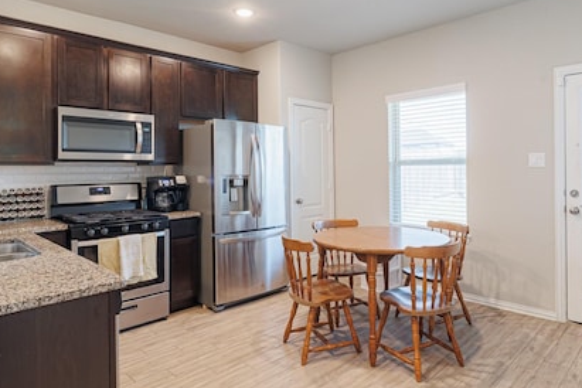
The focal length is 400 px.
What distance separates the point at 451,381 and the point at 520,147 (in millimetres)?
2068

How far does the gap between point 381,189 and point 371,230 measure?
115 cm

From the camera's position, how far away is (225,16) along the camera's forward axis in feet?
11.9

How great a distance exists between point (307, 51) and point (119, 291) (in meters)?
3.74

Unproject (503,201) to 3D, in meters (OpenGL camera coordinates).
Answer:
(1.90, -0.06, -3.51)

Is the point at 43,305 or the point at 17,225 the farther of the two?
the point at 17,225

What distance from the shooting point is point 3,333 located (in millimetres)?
1286

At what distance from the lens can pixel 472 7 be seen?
11.1 ft

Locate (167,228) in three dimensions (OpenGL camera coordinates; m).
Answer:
(-1.06, -0.29, -3.54)

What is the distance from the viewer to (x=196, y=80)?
4043 mm

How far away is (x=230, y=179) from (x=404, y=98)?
2000 millimetres

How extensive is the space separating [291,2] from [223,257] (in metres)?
2.32

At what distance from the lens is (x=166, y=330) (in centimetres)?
332

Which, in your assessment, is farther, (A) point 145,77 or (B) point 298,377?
(A) point 145,77

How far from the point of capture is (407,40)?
4097 mm

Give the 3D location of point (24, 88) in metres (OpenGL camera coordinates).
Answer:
(-1.99, 0.80, -3.06)

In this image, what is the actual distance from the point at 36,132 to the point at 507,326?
3.98 metres

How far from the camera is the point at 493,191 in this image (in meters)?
3.57

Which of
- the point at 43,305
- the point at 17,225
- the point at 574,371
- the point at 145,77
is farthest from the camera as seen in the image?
the point at 145,77

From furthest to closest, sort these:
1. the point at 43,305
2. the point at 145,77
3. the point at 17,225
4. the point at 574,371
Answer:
the point at 145,77
the point at 17,225
the point at 574,371
the point at 43,305

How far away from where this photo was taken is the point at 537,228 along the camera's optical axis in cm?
332

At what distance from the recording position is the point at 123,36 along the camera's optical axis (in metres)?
3.86

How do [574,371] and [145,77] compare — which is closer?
[574,371]
